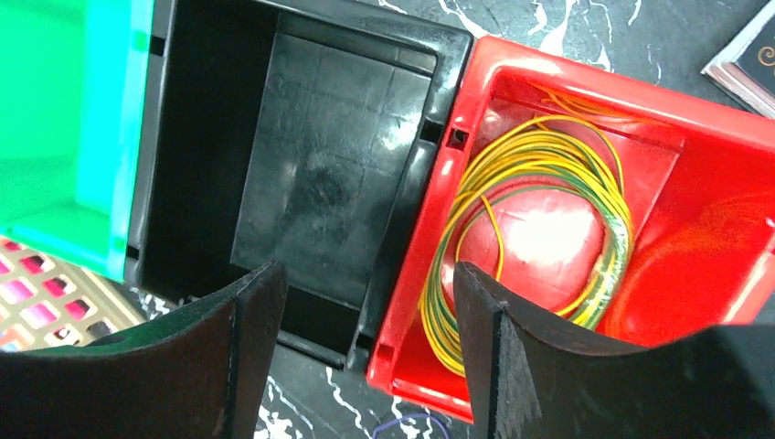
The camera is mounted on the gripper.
1. Suppose the image is mirrored across its vertical midline. Is the book near column 741, row 69 then left or right of centre?
Left
2. To get the book near column 741, row 69 more centred, should the arm rotate the camera a bit right?
Yes
